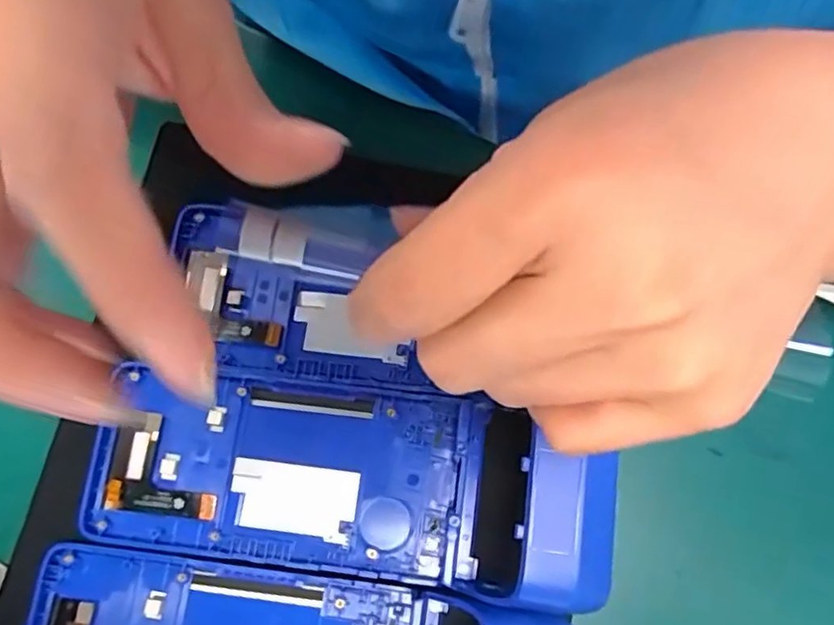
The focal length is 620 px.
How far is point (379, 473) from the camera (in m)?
0.250
